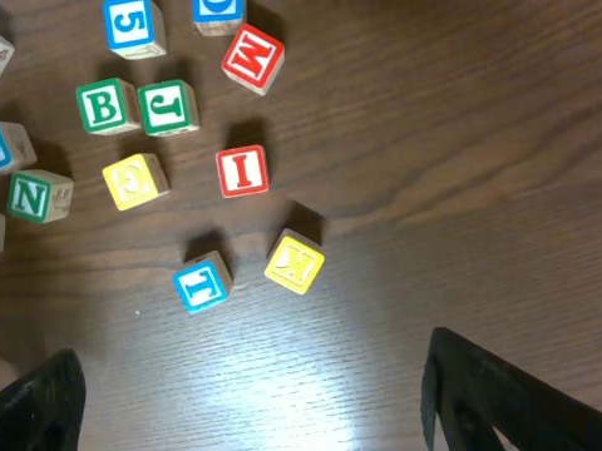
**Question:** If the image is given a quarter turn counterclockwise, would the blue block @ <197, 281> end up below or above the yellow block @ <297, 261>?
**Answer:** below

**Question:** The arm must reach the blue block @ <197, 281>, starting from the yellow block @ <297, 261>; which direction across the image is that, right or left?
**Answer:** left

